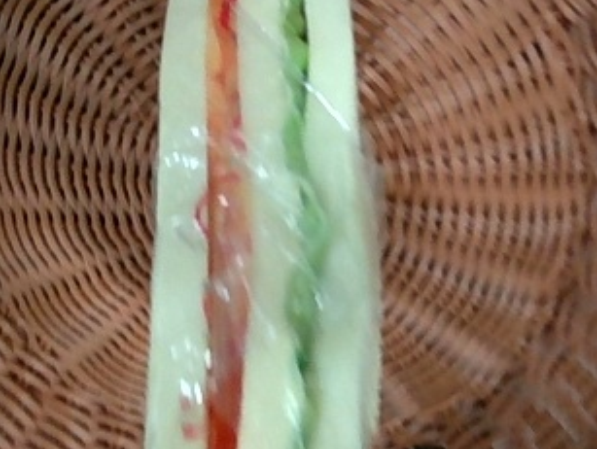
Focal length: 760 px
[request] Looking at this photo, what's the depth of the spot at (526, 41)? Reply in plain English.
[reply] Its depth is about 8.8in.
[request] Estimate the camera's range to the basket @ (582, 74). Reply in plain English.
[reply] Maybe 8.9in.
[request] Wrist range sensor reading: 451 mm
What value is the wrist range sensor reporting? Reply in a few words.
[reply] 451 mm
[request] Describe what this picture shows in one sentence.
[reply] A sandwich with red and green fillings, wrapped in clear plastic, sits in a brown woven basket.
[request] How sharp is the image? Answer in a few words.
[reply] Somewhat soft and blurry
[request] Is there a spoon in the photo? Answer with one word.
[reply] No
